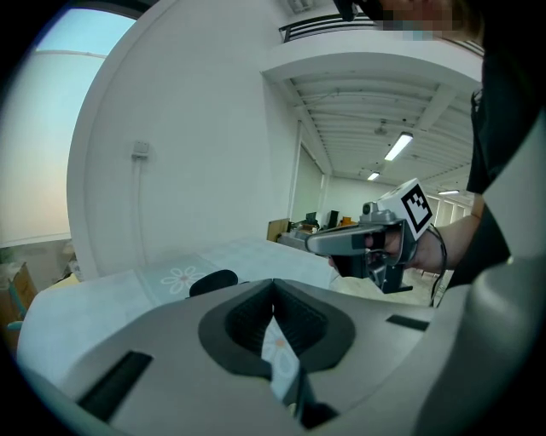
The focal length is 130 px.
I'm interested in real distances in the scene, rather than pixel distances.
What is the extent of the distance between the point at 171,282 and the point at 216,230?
65.5 cm

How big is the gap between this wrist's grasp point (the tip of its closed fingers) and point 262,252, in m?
0.594

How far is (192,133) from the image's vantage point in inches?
25.41

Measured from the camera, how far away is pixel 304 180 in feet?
10.080

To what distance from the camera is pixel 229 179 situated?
39.18 inches

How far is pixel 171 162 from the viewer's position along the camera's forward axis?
59.5cm

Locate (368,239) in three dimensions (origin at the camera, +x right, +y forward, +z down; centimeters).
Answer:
(12.7, 14.5, 3.0)

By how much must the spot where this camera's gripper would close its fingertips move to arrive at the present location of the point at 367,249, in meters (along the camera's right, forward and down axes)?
(0.116, 0.034, -0.010)

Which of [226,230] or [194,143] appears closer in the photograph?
[194,143]

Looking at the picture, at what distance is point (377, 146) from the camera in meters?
2.248

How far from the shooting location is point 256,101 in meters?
1.013

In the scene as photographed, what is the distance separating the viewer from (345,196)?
4.877m

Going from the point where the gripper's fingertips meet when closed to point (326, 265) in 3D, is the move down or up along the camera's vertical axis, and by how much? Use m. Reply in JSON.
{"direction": "down", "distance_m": 0.192}

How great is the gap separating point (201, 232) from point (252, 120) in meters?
1.102

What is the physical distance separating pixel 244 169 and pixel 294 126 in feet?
4.502

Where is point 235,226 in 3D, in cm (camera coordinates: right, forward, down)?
(-33.6, 115.5, 8.5)

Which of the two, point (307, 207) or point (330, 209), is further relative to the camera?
point (330, 209)

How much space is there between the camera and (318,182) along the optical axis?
4386 mm

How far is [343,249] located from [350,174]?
577.2cm

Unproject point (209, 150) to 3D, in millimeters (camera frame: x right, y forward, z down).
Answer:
(-436, 782, -463)

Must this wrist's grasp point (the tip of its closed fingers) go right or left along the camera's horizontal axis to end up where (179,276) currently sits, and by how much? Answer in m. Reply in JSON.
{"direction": "left", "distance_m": 0.340}

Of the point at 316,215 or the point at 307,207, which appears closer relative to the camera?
the point at 307,207

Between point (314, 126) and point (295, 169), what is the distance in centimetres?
121.0

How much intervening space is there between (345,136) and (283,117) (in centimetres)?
176.2

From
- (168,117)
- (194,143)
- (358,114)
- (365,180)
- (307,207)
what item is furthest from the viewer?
(365,180)

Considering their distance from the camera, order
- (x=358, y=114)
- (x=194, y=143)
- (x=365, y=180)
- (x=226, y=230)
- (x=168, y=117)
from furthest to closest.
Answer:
(x=365, y=180) > (x=358, y=114) > (x=226, y=230) > (x=194, y=143) > (x=168, y=117)

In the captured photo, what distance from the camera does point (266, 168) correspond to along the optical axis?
1390 millimetres
